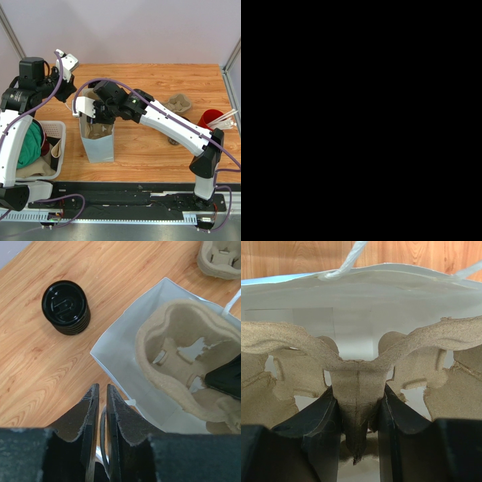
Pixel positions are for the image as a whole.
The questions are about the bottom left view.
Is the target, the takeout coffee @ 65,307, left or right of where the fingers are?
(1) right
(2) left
(2) left
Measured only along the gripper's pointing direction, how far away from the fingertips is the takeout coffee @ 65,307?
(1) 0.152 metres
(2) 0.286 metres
(2) 0.286 metres
